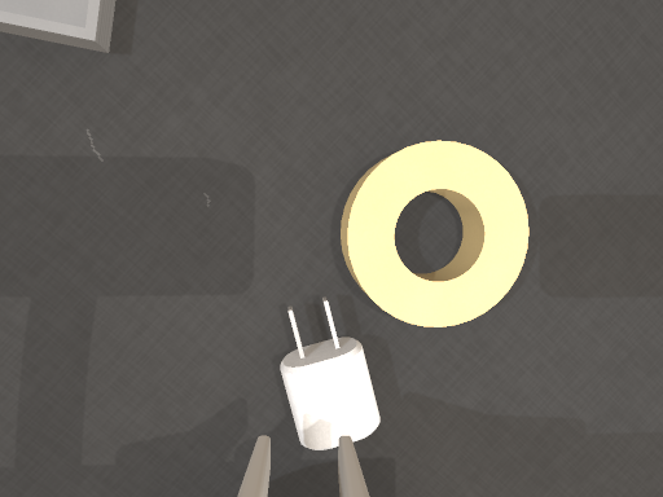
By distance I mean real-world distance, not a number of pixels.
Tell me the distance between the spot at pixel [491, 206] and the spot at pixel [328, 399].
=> 0.086 m
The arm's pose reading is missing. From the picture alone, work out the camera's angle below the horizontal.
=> 82°
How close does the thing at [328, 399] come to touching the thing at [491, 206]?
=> 0.012 m
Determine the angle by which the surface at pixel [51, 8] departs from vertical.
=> 90°
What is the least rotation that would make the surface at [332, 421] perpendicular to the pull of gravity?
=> 0°
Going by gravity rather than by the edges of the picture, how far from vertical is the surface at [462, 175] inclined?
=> 90°
